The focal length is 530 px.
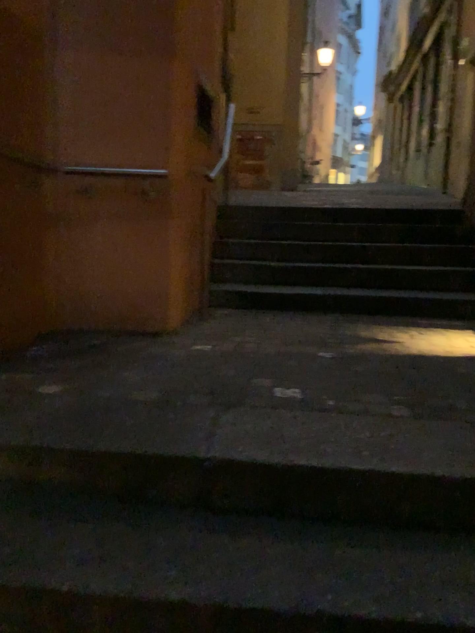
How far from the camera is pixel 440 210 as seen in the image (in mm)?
4871

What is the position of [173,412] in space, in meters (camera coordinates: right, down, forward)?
(-0.21, 0.34, 1.73)

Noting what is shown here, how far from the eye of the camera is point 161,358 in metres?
2.34

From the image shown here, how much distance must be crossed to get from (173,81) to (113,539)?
7.48 ft

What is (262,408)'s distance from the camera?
1.80 m

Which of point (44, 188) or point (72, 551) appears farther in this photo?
point (44, 188)

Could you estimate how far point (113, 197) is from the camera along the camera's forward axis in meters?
2.71

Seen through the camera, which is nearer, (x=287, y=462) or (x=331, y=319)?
(x=287, y=462)

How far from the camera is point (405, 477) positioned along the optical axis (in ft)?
4.55

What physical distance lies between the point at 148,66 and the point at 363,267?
2.11 metres

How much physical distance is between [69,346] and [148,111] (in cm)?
123

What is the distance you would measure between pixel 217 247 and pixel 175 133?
1.49 m

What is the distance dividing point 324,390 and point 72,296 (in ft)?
4.84

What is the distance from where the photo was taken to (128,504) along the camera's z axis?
145cm

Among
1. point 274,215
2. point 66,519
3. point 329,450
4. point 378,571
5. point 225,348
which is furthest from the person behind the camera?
point 274,215

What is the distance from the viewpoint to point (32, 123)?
8.53ft

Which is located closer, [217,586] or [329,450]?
[217,586]

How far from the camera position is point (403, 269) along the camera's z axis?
399cm

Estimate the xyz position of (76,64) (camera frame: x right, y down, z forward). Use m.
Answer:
(-0.79, -1.21, 2.60)

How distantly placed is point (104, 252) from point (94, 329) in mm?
412

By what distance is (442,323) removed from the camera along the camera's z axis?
328 cm

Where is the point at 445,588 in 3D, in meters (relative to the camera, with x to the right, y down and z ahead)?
(0.47, 0.63, 1.19)

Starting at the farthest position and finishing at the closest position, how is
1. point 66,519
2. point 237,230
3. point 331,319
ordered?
point 237,230 > point 331,319 > point 66,519
